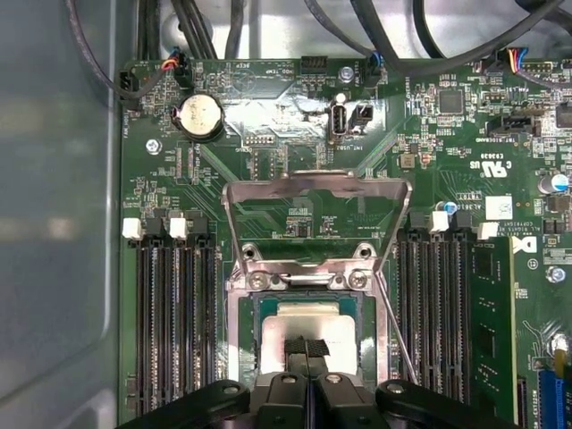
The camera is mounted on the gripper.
### how far away is the cpu at (308, 323) from the thin lever at (399, 335)
Use centimetres. Use a full sentence.
Measured point to point, the thin lever at (399, 335) and the cpu at (308, 323) are 4.4 cm apart.

### How far into the scene is pixel (13, 349), counting from the camera? Use centimetres. Use a full sentence.
The estimated depth of pixel (13, 349) from the camera is 10.8 cm.

### depth from camera for the cpu at (308, 323)
Use centimetres. Use a full sentence.
As far as I can tell, the cpu at (308, 323) is 16.2 cm from the camera.

### Please determine how far apart pixel (18, 201) and the socket at (240, 348) are. Use centimetres. Use a full sentence.
Going straight from pixel (18, 201) to the socket at (240, 348) covers 10.9 cm.

